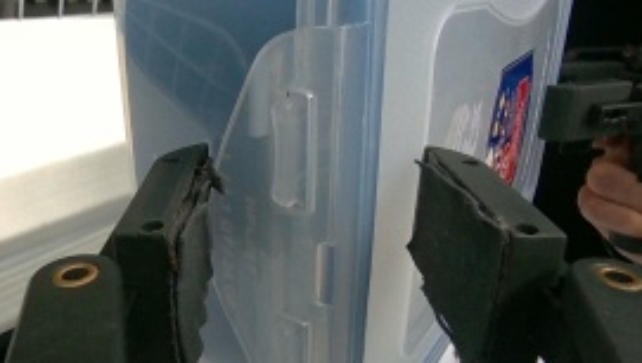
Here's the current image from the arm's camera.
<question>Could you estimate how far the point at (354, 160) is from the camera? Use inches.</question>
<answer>3.7 inches</answer>
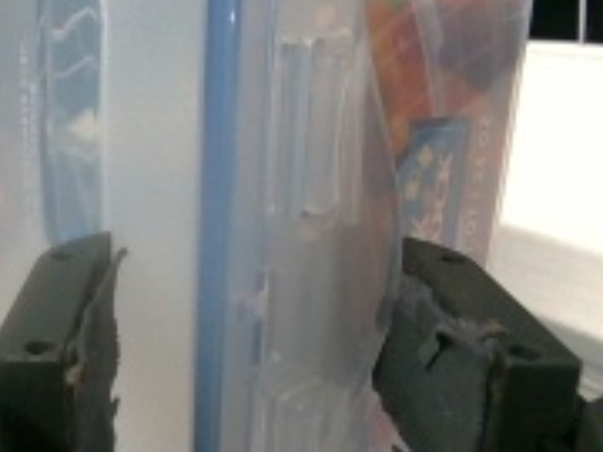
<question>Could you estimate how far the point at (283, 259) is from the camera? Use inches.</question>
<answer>3.4 inches</answer>
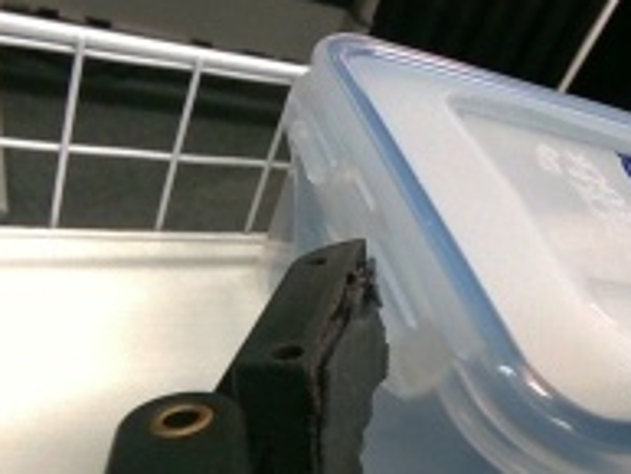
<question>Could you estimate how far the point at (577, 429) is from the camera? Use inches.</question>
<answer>4.9 inches</answer>
